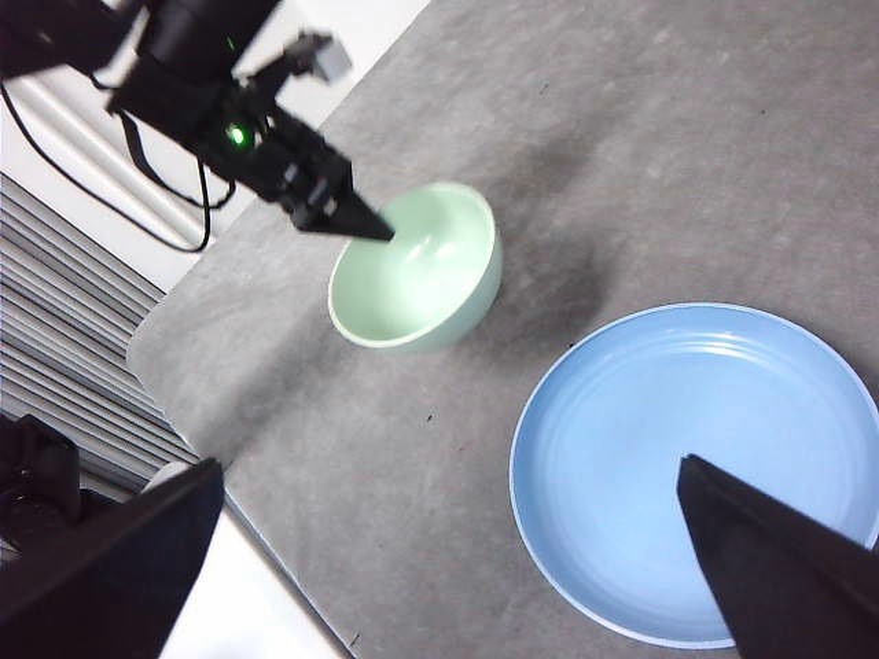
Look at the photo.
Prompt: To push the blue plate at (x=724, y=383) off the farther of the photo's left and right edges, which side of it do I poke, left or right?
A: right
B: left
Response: A

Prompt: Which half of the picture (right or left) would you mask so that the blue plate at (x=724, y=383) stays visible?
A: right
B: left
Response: B

